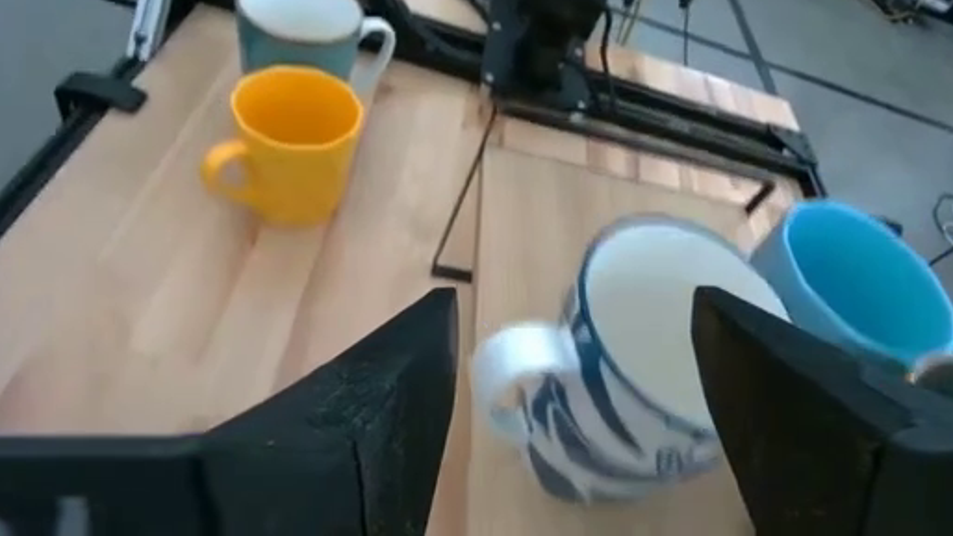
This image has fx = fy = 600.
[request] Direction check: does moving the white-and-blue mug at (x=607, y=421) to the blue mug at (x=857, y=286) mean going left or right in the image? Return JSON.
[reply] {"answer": "right"}
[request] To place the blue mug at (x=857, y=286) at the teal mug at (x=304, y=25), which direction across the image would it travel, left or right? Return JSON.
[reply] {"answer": "left"}
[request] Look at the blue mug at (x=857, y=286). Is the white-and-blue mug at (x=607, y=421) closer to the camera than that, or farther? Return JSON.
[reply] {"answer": "closer"}
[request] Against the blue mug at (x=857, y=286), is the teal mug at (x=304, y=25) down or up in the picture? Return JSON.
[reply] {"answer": "up"}
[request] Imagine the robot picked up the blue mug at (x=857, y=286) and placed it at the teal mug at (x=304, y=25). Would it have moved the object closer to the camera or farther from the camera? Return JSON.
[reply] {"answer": "farther"}
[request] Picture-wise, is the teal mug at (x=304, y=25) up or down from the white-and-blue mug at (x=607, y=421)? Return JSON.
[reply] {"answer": "up"}
